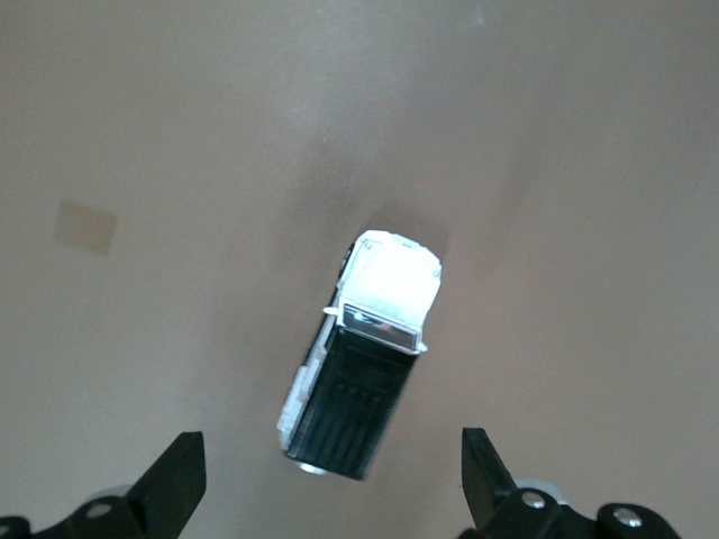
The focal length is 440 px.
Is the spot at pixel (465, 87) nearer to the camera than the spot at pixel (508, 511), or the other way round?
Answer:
spot at pixel (508, 511)
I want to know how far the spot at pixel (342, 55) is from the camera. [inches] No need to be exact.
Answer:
9
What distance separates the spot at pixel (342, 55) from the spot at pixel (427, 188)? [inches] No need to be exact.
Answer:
3
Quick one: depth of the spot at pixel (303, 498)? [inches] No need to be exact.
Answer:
11
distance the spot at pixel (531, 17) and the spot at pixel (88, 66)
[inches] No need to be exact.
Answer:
10
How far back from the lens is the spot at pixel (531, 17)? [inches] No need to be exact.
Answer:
10
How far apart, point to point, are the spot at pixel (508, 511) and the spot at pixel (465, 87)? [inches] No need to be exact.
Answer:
9
